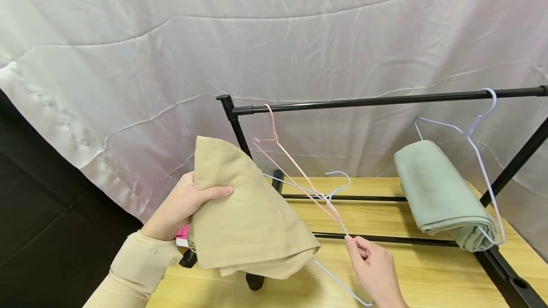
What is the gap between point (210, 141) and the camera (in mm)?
350

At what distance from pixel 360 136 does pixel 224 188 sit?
50.9 cm

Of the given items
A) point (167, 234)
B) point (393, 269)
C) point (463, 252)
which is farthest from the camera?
point (463, 252)

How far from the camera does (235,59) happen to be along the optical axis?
56.1cm

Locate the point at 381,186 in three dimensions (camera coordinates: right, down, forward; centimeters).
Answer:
(39.6, 13.1, 74.7)

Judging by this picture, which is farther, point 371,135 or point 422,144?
point 371,135

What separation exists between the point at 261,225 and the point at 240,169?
0.114 metres

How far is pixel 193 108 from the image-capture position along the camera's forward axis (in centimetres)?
70.5

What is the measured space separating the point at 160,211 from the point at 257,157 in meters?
0.481

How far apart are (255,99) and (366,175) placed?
53.4cm

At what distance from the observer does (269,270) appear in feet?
1.188

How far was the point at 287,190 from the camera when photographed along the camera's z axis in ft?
2.694

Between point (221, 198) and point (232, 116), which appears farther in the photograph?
point (232, 116)

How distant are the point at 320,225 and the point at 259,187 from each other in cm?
41.5

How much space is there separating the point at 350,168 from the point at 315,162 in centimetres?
13.5

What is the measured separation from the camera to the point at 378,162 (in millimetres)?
746

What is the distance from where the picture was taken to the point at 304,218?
2.479 ft

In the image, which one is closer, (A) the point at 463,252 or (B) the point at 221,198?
(B) the point at 221,198

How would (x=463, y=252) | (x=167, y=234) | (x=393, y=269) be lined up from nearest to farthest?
1. (x=167, y=234)
2. (x=393, y=269)
3. (x=463, y=252)

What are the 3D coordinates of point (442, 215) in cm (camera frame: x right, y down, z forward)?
(35.3, 14.0, 42.4)

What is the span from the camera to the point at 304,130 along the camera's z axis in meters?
0.684

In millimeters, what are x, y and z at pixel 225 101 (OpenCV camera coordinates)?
(-101, -122, 433)

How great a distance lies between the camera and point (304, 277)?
509 mm
